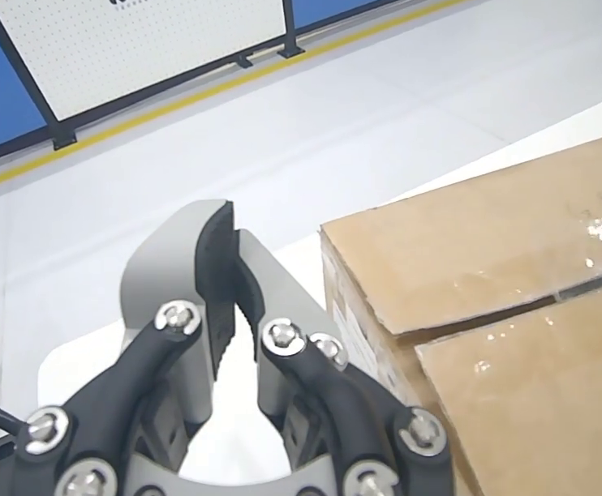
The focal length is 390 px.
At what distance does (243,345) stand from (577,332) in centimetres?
29.0

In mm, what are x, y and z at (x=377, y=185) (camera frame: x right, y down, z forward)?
(278, -231, 1482)

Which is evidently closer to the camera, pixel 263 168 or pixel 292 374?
pixel 292 374

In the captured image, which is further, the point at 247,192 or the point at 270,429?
the point at 247,192

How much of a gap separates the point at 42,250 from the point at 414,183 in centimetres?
146.7

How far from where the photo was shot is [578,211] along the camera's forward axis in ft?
0.900

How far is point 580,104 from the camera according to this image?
1699mm

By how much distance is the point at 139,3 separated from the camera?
5.825 ft

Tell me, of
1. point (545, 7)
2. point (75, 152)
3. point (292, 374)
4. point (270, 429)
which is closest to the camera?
point (292, 374)

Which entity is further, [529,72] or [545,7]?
[545,7]

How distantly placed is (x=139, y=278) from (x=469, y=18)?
2869 millimetres

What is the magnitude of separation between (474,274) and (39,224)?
5.841 feet

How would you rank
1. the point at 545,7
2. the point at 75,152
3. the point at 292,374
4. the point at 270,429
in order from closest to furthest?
the point at 292,374, the point at 270,429, the point at 75,152, the point at 545,7

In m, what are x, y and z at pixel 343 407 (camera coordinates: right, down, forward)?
(0.008, 0.030, 0.076)

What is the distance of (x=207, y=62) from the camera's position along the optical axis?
2.147m

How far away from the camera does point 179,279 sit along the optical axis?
3.79 inches

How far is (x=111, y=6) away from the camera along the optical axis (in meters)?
1.720

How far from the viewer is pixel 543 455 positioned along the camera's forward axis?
17.9 centimetres

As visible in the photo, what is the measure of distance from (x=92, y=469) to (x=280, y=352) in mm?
43

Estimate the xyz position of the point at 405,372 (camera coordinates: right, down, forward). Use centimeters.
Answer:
(5.6, 6.7, 22.4)

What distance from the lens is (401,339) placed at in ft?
0.768

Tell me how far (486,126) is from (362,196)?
63.1 cm

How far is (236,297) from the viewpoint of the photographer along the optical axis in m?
0.121
